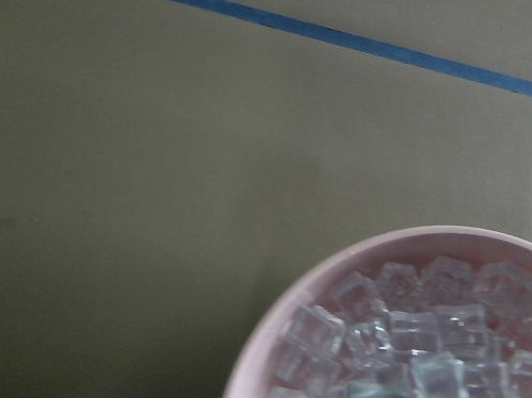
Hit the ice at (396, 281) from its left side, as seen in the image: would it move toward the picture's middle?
no
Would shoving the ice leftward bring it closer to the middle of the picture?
yes
